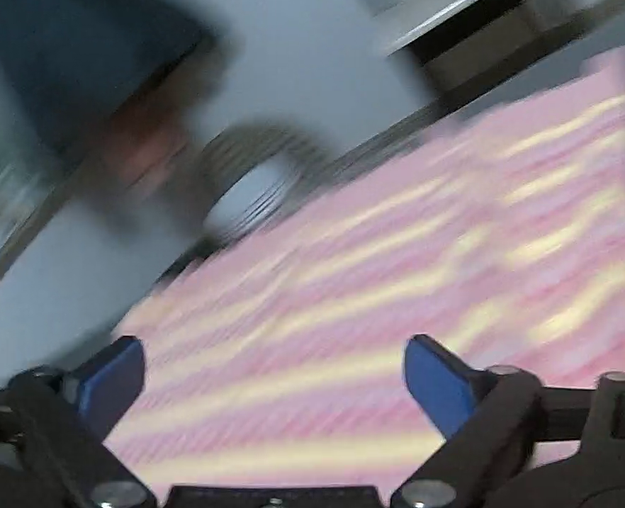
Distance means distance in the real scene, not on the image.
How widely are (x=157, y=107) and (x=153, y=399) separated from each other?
1.262 metres

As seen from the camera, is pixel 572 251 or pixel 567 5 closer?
pixel 572 251

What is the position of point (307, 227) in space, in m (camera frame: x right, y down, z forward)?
(-0.004, -0.021, 0.428)

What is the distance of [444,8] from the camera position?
0.909 meters

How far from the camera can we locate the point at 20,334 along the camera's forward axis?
1.165 m

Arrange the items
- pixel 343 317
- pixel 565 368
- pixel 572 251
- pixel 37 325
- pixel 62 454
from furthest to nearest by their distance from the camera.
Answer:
pixel 37 325, pixel 343 317, pixel 572 251, pixel 565 368, pixel 62 454

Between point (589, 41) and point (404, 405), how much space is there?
0.303m

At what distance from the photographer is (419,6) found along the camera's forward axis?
1056 mm

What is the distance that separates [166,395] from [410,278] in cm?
21.0

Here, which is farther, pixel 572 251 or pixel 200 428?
pixel 200 428

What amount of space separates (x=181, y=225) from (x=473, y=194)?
161.0 cm

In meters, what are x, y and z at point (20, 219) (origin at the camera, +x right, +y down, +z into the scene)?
(-0.801, -0.087, 1.292)

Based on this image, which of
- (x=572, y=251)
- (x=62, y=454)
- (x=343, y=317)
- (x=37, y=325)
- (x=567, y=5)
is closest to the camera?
(x=62, y=454)

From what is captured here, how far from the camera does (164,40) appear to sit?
1.324m

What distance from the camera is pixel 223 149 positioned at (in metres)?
1.709

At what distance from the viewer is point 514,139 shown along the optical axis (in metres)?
0.316

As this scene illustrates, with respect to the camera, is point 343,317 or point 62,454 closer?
point 62,454

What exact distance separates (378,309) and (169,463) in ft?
0.549

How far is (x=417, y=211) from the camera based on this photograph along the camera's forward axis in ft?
1.113

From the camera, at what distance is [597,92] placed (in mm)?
287

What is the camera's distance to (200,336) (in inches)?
16.35

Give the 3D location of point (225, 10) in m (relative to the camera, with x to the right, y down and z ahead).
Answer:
(-0.249, -0.715, 1.418)

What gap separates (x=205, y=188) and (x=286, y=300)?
147.5 centimetres
